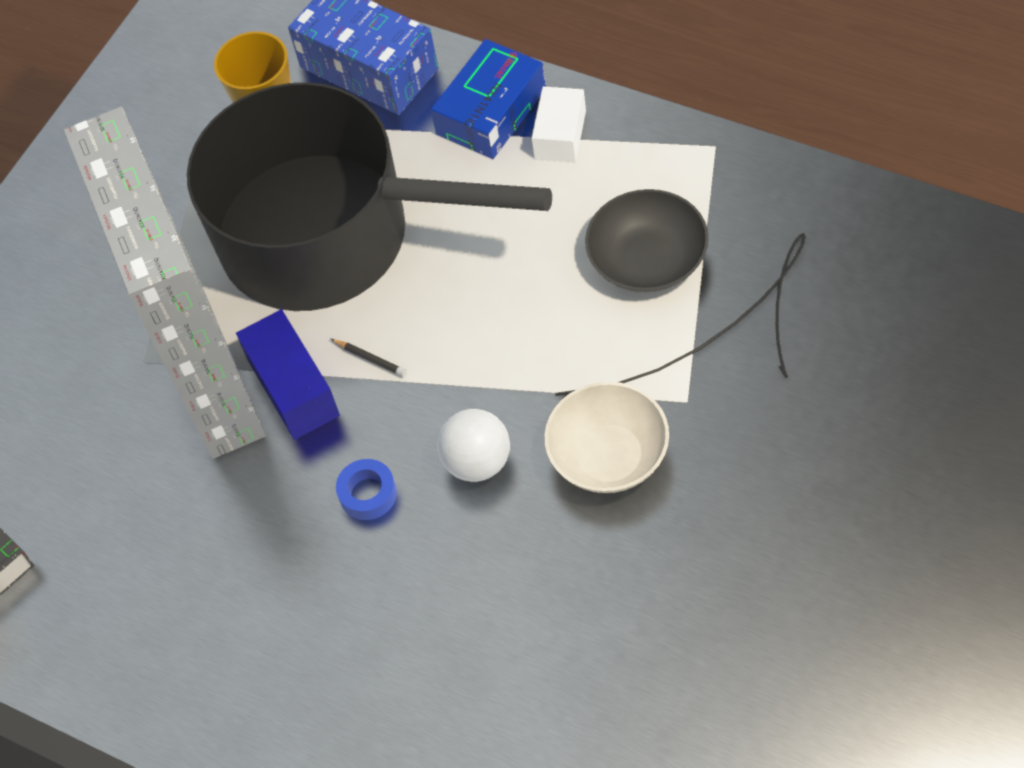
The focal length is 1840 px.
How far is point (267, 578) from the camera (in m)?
1.68
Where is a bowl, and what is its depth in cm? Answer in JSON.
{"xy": [606, 437], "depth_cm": 171.4}
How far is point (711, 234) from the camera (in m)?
1.82
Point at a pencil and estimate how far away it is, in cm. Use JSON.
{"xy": [372, 358], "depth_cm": 177.9}
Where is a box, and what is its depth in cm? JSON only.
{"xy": [488, 98], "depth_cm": 188.4}
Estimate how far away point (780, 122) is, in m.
2.69
